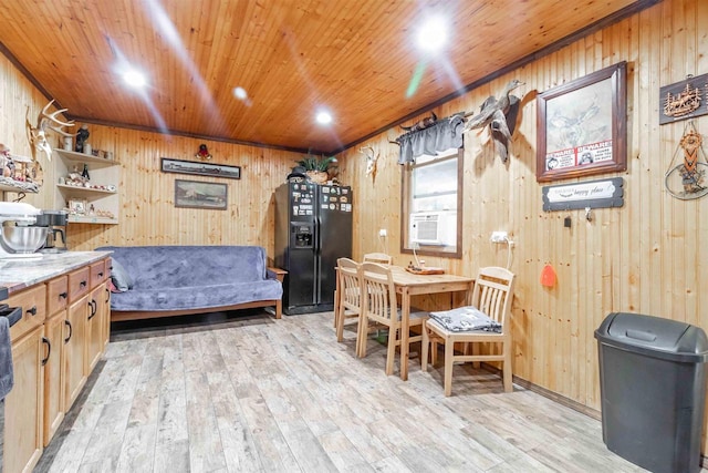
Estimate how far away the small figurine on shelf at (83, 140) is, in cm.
387.5
